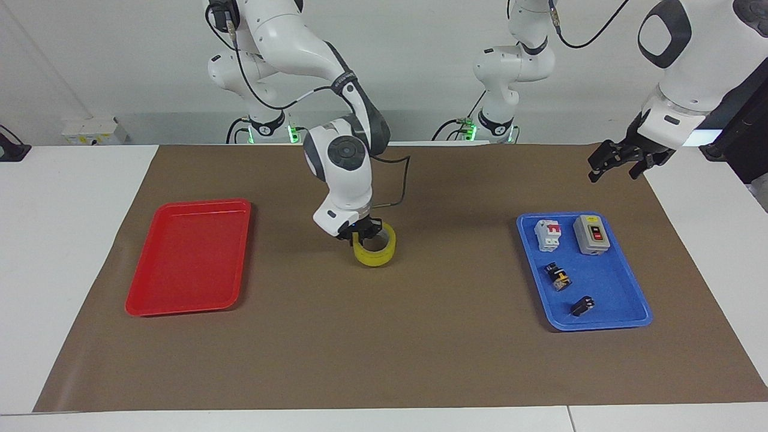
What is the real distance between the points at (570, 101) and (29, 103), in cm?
266.3
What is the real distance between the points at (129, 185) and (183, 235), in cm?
28.4
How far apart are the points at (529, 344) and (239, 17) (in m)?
0.977
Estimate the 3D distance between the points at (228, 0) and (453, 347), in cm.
88.8
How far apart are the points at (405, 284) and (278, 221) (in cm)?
40.7
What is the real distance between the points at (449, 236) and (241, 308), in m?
0.577
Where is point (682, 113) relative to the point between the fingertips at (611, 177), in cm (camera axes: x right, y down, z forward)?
-1.2, -7.7, -19.5
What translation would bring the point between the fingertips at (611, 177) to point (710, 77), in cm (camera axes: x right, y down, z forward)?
-1.2, -11.4, -24.4
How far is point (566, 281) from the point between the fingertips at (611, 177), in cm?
29.6
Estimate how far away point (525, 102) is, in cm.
189.8
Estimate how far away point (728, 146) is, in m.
1.249
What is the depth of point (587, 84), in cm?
182.7
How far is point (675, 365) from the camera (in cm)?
84.8
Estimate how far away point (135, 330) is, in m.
0.862
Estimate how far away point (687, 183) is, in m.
1.183
